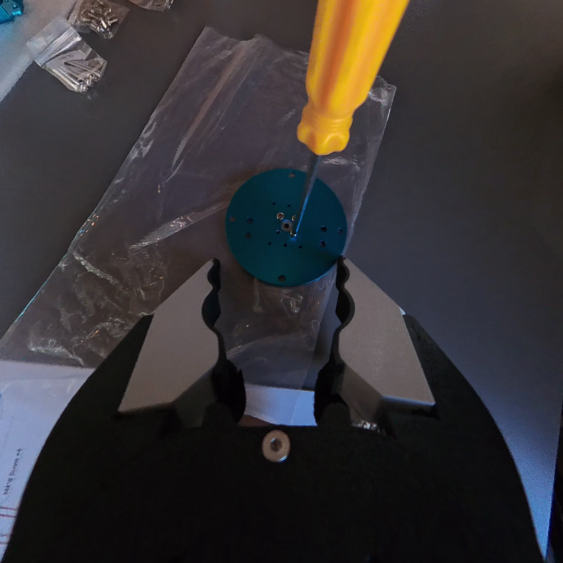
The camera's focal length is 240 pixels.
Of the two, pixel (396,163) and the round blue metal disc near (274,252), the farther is pixel (396,163).
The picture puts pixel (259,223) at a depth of 15.2 centimeters.
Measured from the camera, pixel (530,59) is 19.2 centimeters away.
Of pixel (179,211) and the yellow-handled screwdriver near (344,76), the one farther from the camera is pixel (179,211).
